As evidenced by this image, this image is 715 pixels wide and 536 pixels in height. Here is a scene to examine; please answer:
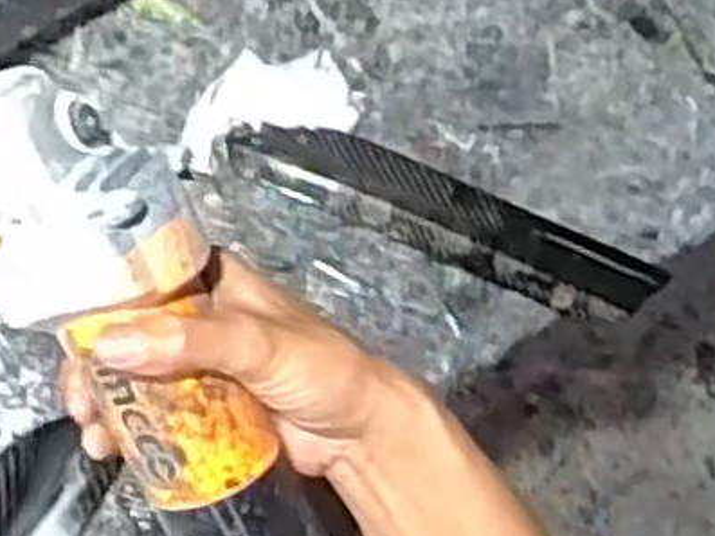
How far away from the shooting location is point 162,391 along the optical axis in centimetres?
44.0

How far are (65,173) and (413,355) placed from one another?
44.1cm

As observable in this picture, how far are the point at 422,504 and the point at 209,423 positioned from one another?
0.088 meters

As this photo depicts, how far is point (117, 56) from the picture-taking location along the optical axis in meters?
0.859

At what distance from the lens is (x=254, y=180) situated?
2.770 feet

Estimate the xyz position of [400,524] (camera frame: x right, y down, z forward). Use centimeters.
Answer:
(1.5, 9.8, 47.5)

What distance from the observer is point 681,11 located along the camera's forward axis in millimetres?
921

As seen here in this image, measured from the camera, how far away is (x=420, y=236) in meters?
0.841

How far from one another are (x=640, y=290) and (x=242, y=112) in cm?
28.4

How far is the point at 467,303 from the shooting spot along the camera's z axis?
84.3 centimetres

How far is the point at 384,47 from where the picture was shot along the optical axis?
0.891 metres

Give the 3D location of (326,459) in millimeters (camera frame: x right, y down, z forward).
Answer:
(-13, 75, 478)

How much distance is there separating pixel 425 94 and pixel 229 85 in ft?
0.443

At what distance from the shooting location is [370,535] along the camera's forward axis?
0.484 metres

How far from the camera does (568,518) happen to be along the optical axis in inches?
64.63

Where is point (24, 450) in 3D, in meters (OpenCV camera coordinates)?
(-0.137, 0.075, 0.487)
